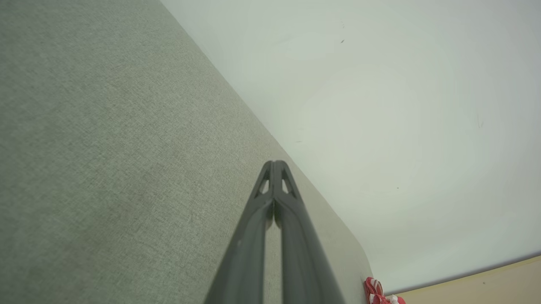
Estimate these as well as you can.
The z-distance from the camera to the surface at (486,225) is 80.2 cm.
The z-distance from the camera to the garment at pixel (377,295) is 44.1 cm.
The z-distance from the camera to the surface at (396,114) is 58.4 cm.
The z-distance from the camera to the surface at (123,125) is 17.4 cm.
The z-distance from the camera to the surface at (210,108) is 29.5 cm.
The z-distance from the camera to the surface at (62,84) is 14.8 cm.
